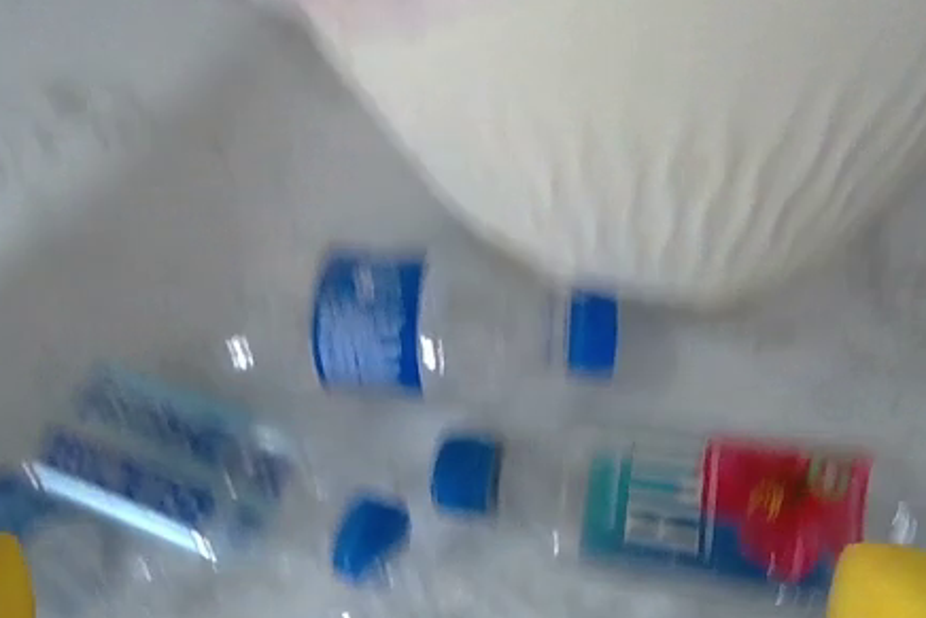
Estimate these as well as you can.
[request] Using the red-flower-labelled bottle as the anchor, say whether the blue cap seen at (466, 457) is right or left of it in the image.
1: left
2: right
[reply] 1
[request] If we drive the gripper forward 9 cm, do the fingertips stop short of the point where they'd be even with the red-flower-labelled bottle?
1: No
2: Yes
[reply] 2
